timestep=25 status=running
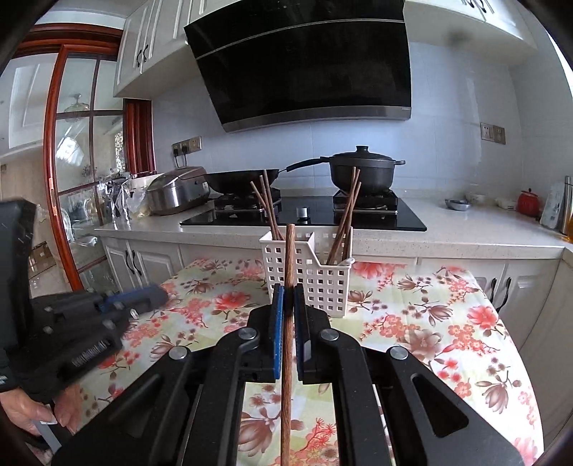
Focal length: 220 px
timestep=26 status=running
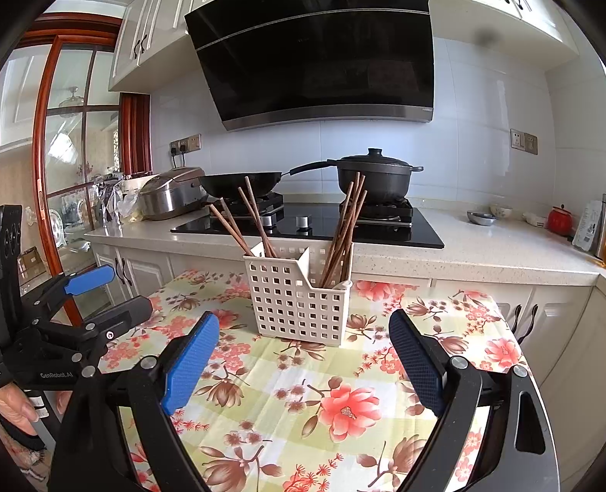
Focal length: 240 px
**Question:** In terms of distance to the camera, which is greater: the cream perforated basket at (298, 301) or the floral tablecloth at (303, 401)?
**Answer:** cream perforated basket

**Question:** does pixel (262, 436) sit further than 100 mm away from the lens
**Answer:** yes

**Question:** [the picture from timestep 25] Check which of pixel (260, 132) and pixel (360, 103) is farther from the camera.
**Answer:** pixel (260, 132)

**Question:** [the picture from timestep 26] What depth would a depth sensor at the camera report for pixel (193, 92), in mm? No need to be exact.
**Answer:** 1058

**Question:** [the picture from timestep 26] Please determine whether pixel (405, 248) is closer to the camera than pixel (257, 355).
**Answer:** no

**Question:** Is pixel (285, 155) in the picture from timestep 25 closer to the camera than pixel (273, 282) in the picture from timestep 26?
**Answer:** no

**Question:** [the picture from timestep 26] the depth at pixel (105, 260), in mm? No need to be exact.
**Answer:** 880

